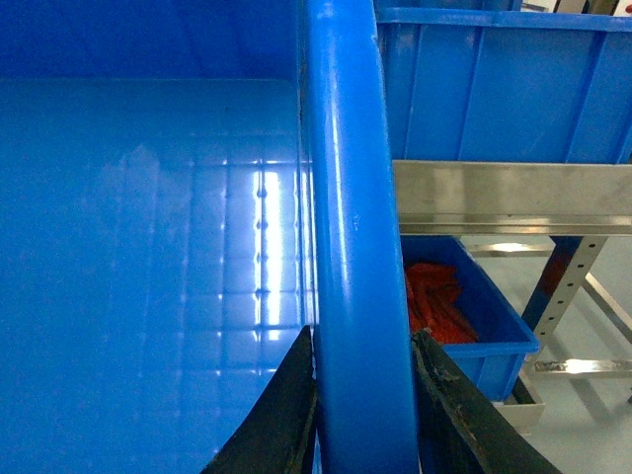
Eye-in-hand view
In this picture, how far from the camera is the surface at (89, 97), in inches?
10.4 inches.
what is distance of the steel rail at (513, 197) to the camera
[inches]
19.7 inches.
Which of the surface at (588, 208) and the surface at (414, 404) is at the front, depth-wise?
The surface at (414, 404).
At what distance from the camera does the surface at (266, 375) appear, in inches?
8.5 inches.
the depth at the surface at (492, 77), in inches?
16.9 inches.
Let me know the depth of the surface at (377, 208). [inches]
3.3 inches.
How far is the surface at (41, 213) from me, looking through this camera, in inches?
9.5 inches.
